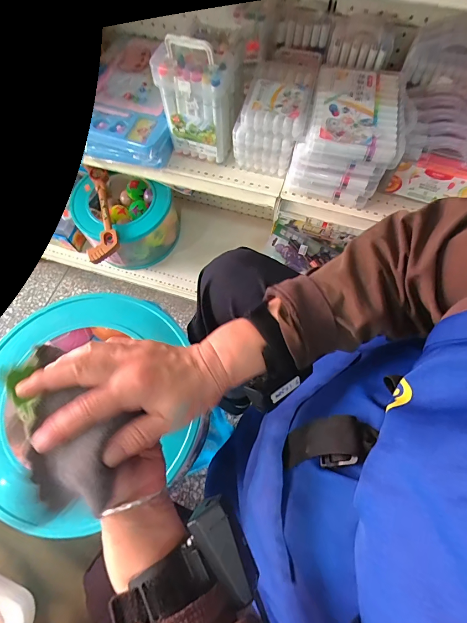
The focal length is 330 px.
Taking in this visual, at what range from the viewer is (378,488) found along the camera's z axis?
0.180 metres

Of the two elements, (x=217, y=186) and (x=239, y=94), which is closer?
(x=217, y=186)

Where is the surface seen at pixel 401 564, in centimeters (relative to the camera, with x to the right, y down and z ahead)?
(8.0, 12.0, 15.5)

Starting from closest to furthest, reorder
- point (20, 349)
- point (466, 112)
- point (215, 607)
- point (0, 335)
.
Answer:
point (215, 607), point (20, 349), point (466, 112), point (0, 335)

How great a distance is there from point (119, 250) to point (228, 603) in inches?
37.15

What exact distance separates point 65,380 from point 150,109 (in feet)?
1.977

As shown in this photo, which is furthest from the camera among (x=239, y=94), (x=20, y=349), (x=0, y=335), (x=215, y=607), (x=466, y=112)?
(x=0, y=335)

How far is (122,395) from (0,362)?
0.984 feet

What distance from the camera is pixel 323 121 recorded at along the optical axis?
0.517m

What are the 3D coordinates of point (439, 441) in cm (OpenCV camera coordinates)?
(10.0, 6.3, 15.8)

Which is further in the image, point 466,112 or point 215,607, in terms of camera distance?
point 466,112

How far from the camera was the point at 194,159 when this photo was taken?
25.74 inches

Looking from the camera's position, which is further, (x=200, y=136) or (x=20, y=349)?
(x=200, y=136)

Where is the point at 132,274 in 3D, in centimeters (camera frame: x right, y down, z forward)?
(-33.9, -12.4, 109.6)

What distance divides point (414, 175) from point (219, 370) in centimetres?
48.7

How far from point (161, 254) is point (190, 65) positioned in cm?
63.7

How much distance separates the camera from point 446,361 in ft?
0.635

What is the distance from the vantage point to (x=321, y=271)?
1.038 feet

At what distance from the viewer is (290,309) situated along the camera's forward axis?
0.287m

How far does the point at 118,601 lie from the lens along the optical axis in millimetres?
227

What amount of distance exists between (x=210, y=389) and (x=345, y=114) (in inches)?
19.71

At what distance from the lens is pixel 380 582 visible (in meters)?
0.162

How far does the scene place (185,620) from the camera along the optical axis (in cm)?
21.1
